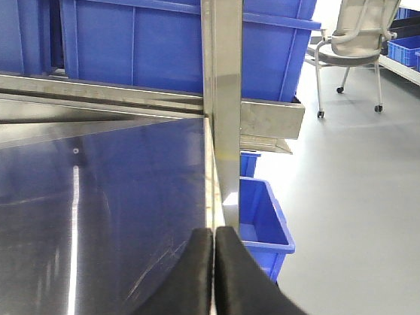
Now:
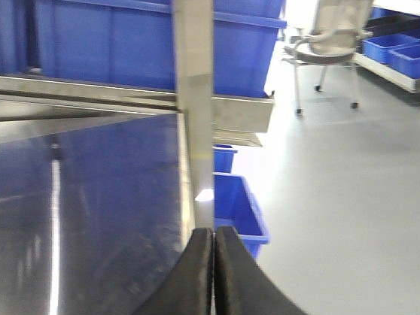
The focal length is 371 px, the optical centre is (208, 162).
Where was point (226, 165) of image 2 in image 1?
[249, 169]
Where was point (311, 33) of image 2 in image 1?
[334, 34]
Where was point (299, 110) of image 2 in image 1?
[320, 113]
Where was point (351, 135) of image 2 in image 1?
[374, 139]
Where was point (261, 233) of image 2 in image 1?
[286, 242]
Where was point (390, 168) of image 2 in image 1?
[416, 174]
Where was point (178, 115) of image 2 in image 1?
[205, 119]
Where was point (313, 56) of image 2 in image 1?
[336, 58]
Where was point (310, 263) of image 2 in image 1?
[333, 272]
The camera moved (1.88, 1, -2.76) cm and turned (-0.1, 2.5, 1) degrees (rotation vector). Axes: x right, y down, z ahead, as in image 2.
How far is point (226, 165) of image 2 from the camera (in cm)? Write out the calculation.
Match in image 1: (249, 169)
Lens distortion: small
With the camera's turn undone = (249, 169) rotated by (0.1, -2.5, -1) degrees = (233, 168)
Parallax in x = 233 - 226 = 7 px, too small to triangulate
Depth by eye: about 142.1 cm
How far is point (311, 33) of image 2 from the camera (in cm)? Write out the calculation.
Match in image 1: (334, 34)
Lens distortion: small
With the camera's turn undone = (334, 34) rotated by (0.1, -2.5, -1) degrees = (314, 33)
Parallax in x = 314 - 311 = 3 px, too small to triangulate
Depth by eye: about 270.0 cm
